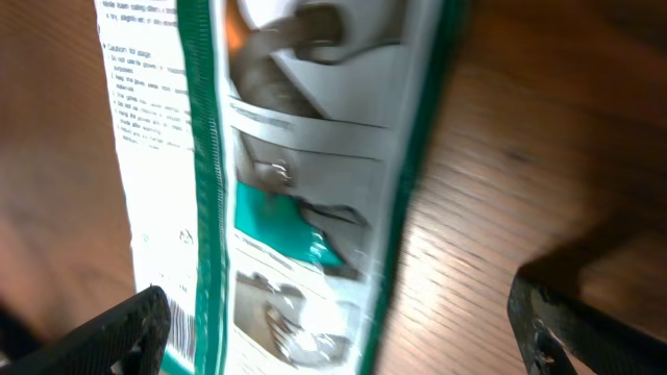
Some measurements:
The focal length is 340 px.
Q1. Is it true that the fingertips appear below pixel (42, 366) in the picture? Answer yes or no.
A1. No.

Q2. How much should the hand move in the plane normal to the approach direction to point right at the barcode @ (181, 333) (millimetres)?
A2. Left: 75 mm, down: 67 mm.

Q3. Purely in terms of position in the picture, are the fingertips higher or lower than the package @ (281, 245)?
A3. Lower.

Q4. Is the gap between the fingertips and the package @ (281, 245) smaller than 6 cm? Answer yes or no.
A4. Yes.

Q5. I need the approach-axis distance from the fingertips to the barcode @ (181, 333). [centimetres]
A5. 5.1 cm.

